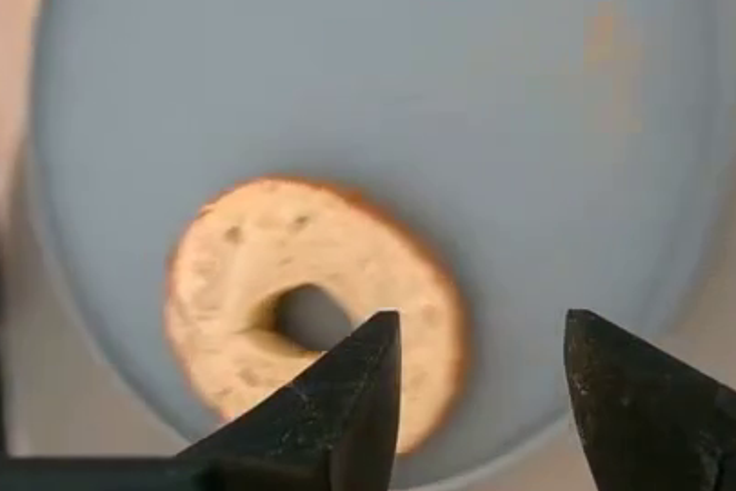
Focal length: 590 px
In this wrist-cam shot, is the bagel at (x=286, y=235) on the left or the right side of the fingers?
The bagel at (x=286, y=235)? left.
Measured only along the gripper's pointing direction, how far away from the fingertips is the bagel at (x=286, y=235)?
I'd say 0.086 meters.
